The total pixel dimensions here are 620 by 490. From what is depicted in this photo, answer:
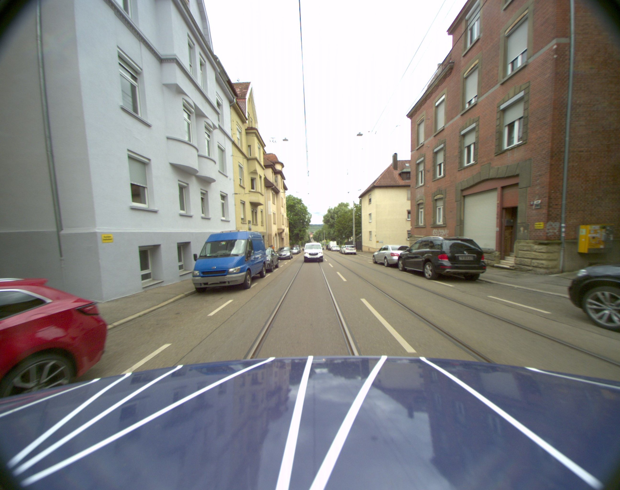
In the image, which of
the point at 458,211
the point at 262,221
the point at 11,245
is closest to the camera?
the point at 11,245

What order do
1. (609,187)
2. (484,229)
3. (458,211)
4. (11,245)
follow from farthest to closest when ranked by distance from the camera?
(458,211)
(484,229)
(609,187)
(11,245)

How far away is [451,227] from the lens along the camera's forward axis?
13.9 metres

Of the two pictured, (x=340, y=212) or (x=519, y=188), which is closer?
(x=519, y=188)

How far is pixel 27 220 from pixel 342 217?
6497 cm

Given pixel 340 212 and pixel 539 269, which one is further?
pixel 340 212

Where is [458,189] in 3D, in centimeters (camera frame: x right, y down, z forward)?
(881, -349, 1303)

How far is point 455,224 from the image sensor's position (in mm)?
13516

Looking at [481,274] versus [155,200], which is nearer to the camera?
[481,274]

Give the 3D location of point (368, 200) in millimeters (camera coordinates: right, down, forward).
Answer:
(8989, -7379, 34430)

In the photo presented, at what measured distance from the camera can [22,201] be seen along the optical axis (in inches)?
236

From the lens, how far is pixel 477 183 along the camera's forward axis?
456 inches

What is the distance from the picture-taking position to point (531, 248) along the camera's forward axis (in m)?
8.79

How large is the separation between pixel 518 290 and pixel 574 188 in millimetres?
4699

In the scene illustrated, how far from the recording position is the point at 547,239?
8238 millimetres

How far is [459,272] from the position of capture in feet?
26.0

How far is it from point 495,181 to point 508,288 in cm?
594

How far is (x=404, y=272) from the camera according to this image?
1144cm

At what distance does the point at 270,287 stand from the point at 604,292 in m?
8.57

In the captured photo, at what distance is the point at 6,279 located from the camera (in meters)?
6.09

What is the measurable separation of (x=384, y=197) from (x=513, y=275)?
2224cm

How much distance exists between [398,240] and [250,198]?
20661mm

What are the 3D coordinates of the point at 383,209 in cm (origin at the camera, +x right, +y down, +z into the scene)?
(993, -525, 3007)
